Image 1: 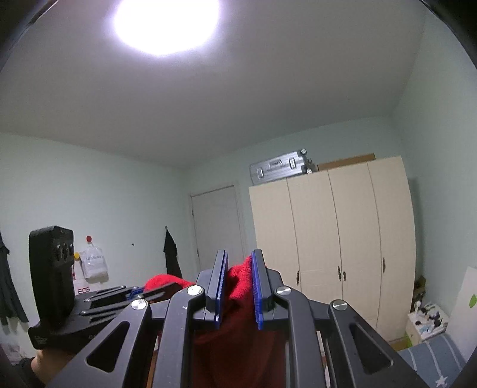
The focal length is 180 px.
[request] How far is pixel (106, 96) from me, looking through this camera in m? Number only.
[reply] 1.05
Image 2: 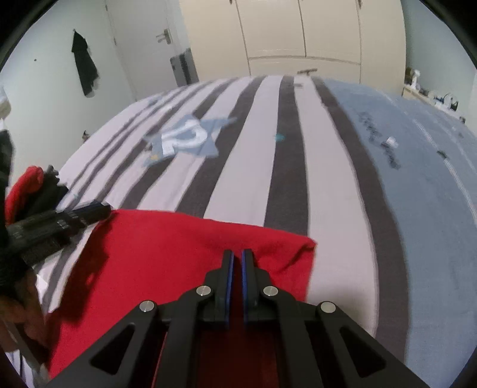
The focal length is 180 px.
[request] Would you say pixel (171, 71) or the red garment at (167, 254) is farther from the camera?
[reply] pixel (171, 71)
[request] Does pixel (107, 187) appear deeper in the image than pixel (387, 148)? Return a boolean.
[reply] true
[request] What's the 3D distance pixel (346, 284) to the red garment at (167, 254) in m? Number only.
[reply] 0.14
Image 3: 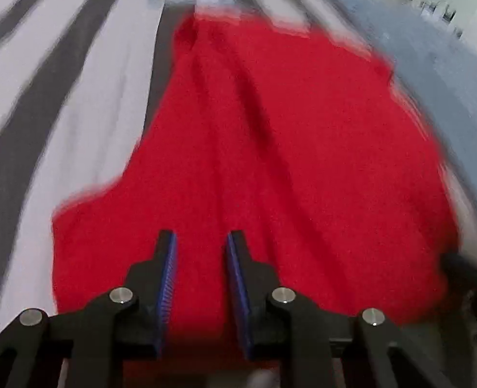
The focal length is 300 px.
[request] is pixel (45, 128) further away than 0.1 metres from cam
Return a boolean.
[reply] true
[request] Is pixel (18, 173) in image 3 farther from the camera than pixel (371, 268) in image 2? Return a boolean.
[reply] true
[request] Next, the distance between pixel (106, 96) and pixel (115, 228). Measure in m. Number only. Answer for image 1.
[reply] 1.41
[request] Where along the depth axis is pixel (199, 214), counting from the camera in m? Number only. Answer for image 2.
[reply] 0.19
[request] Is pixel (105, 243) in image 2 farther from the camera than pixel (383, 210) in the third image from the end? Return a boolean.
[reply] false
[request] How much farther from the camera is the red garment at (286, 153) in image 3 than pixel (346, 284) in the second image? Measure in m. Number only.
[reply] 0.05
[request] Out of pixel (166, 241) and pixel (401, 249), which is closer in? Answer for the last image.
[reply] pixel (166, 241)
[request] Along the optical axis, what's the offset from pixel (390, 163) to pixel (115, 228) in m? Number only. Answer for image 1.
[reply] 0.52
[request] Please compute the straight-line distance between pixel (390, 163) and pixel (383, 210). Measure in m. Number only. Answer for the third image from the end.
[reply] 0.44
